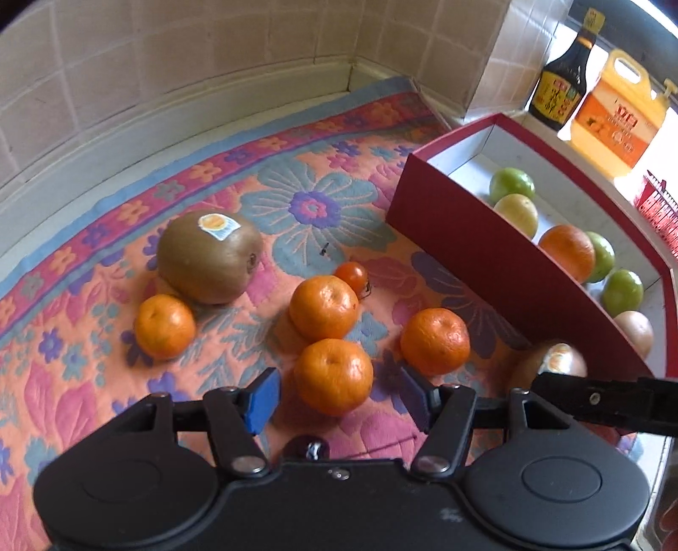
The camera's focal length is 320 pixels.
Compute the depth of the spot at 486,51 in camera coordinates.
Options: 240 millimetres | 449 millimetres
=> 240 millimetres
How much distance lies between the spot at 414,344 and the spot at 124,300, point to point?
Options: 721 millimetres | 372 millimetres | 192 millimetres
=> 192 millimetres
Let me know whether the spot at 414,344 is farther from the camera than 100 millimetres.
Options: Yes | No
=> Yes
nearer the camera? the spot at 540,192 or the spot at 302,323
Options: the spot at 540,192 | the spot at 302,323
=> the spot at 302,323
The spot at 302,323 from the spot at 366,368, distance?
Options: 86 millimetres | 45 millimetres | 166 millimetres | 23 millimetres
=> 45 millimetres
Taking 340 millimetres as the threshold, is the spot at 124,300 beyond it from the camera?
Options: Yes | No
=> No
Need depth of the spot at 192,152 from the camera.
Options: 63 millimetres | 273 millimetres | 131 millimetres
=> 273 millimetres
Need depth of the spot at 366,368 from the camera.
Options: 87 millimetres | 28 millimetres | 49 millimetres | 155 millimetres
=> 155 millimetres
